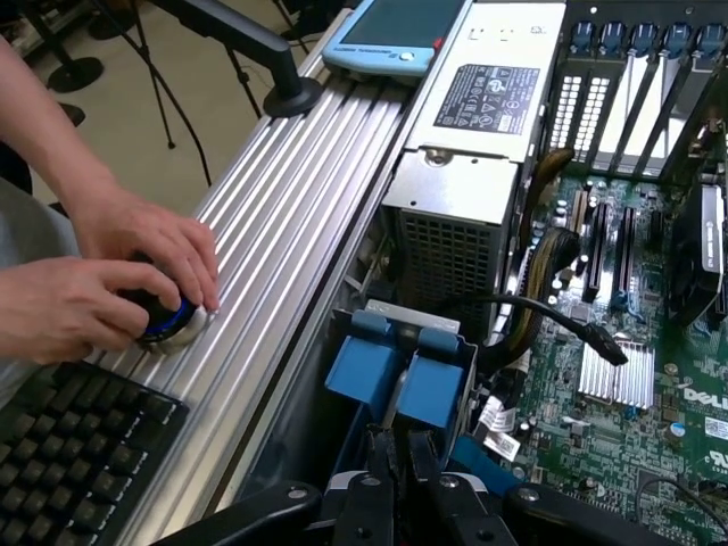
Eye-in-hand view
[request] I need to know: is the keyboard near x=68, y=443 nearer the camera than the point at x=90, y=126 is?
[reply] Yep
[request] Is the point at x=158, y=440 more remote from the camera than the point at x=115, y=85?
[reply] Nope
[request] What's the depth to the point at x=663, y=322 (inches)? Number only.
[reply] 12.5
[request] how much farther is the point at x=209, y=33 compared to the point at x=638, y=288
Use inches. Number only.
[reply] 8.2
